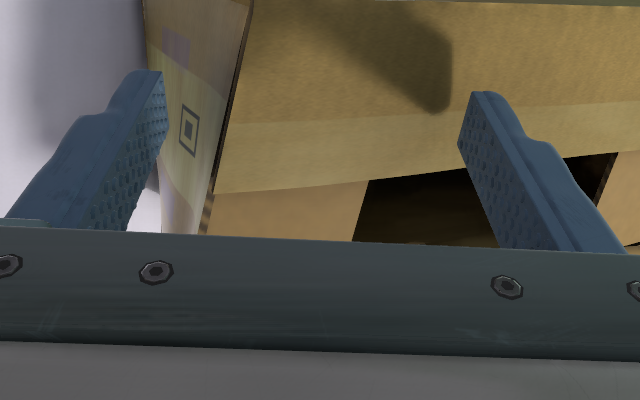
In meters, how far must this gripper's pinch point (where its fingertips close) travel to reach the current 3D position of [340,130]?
0.010

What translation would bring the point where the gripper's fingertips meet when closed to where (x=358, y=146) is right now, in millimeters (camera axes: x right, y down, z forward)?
(13, 11, 6)

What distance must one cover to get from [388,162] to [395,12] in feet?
0.159

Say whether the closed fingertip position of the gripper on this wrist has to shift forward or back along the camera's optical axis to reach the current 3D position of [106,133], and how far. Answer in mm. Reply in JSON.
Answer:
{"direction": "back", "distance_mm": 40}

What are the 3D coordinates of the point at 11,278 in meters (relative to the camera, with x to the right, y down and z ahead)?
(-0.042, 0.011, 0.069)

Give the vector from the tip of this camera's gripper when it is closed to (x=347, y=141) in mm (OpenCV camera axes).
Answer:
(10, 10, 4)

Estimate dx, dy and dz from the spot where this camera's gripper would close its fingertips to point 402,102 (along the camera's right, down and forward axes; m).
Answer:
(0.028, -0.003, 0.006)

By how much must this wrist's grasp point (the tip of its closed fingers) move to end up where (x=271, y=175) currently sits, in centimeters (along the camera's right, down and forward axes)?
(-1.4, 2.1, -0.2)

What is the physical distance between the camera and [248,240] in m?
0.078

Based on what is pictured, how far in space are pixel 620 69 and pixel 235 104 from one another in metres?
0.153

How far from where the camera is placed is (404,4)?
156 mm

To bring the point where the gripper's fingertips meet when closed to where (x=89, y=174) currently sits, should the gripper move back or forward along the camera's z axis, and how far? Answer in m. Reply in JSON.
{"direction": "back", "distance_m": 0.052}

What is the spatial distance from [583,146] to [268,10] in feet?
0.475

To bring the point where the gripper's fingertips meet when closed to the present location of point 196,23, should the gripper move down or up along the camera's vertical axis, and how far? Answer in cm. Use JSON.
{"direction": "up", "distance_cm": 3.2}

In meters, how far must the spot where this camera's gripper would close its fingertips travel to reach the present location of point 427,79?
0.039

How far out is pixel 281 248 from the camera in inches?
3.04

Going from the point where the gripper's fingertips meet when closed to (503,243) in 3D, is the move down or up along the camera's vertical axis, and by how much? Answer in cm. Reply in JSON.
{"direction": "down", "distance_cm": 4.0}

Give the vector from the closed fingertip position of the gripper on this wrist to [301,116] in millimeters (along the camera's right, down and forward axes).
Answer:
(-5, 3, -6)

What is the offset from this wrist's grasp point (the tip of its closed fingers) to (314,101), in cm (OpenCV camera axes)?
(-0.1, -0.1, -0.6)

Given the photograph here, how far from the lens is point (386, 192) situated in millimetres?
308
